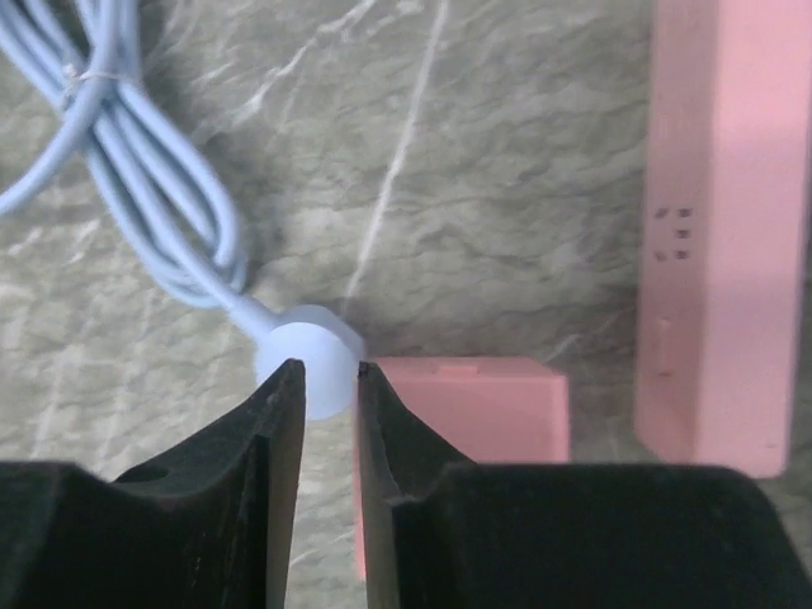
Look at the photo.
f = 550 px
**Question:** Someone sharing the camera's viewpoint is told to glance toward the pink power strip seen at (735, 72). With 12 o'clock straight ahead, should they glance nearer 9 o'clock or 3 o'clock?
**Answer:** 3 o'clock

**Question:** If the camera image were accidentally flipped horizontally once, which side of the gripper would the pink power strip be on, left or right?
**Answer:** left

